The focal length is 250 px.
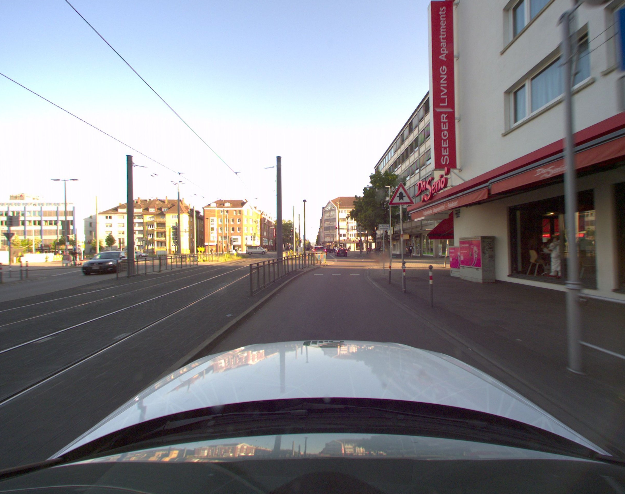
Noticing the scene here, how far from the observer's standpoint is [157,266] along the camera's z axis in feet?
50.9

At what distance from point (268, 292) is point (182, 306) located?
246cm

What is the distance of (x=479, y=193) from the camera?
5.99 metres

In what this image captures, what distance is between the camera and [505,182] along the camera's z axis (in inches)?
200

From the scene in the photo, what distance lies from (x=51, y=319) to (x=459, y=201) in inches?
397

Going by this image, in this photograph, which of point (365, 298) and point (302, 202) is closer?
point (365, 298)

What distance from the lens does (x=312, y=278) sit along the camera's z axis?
479 inches

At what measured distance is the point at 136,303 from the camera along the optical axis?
23.4 ft

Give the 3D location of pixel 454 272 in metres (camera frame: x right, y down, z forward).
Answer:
(6.55, 1.16, 11.34)

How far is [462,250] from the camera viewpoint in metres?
10.3

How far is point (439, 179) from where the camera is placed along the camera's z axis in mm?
9594

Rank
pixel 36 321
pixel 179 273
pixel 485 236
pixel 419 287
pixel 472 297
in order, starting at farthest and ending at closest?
1. pixel 179 273
2. pixel 485 236
3. pixel 419 287
4. pixel 472 297
5. pixel 36 321

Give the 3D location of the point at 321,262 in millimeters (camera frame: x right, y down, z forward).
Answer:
(769, 1227, 20142)

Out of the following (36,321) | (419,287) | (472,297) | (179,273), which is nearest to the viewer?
(36,321)

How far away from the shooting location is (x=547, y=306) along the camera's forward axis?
18.4 ft

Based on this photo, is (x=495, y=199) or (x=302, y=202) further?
(x=302, y=202)

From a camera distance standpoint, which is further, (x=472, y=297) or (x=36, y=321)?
(x=472, y=297)

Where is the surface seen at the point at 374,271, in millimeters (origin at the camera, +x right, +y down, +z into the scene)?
(3782, 1450, 14960)

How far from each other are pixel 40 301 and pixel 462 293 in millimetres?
12604

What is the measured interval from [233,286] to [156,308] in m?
3.50

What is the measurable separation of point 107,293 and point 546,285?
45.9 feet

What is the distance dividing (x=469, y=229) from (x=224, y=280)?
1114cm

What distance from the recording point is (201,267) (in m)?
20.4
